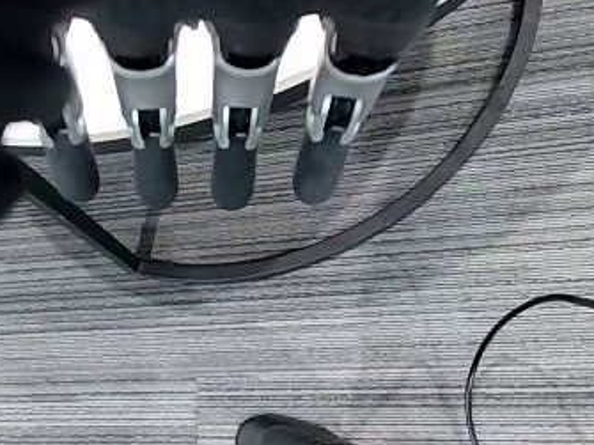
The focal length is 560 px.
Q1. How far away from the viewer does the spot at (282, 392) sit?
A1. I'd estimate 59.5 cm.

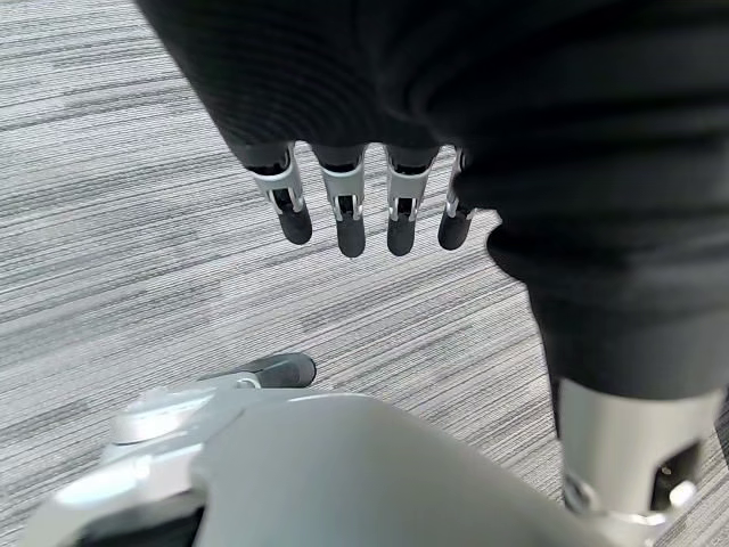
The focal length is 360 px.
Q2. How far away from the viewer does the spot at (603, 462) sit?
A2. I'd estimate 7.5 cm.

